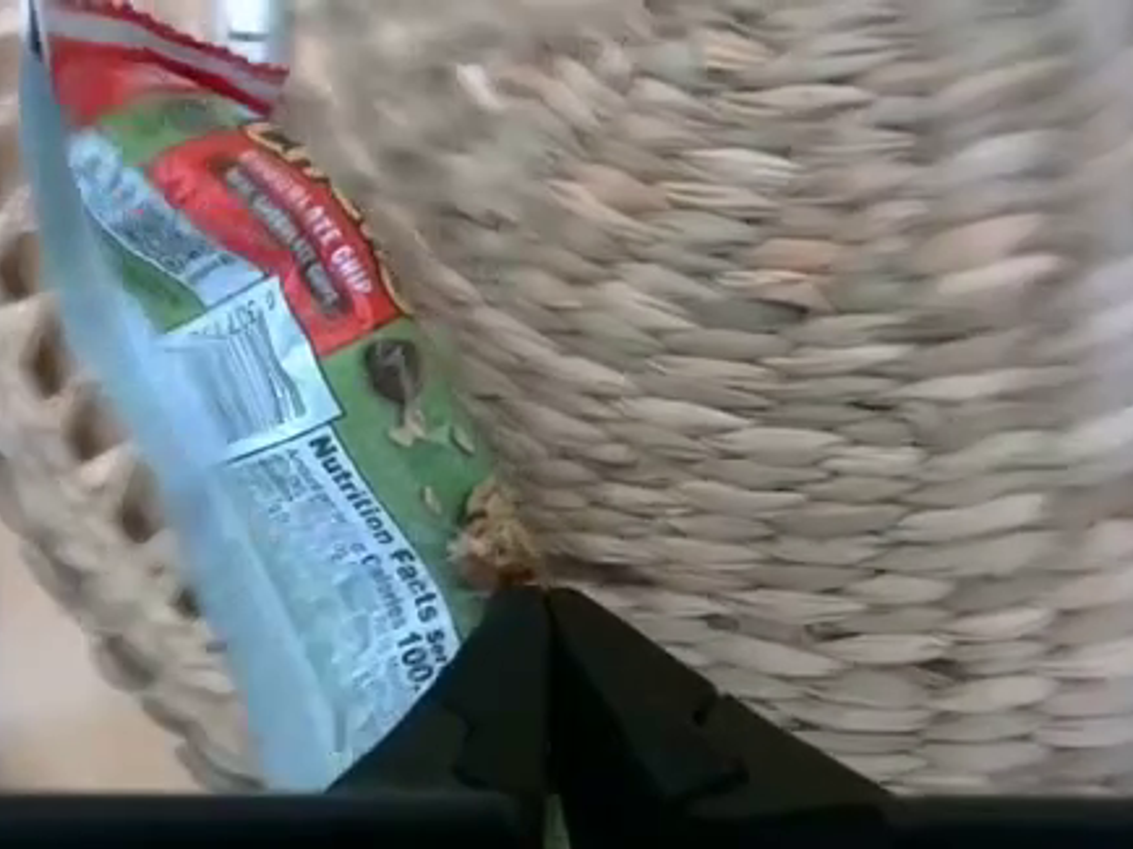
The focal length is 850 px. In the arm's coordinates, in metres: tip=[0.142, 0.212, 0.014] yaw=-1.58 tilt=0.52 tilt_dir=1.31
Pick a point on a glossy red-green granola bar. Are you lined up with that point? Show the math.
Glossy red-green granola bar: at (262, 416)
Spot straight below the gripper: (566, 595)
Error right in the picture ≈ -0.030 m
Error up in the picture ≈ 0.027 m
Picture right, in the arm's axes = (cos(yaw), sin(yaw)) = (cos(-1.58), sin(-1.58)) = (-0.009, -1.000)
Picture up, in the arm's axes = (-sin(yaw), cos(yaw)) = (1.000, -0.009)
Move = error right * picture right + error up * picture up = -0.030 * (-0.009, -1.000) + 0.027 * (1.000, -0.009) = (0.027, 0.030) m
Goal = tip + move = (0.142, 0.212) + (0.027, 0.030) = (0.169, 0.242) m
Distance to move = sqrt(0.027^2 + 0.030^2) = 0.040 m
Lined up (within 0.02 m)? 0.040 >= 0.02, so no
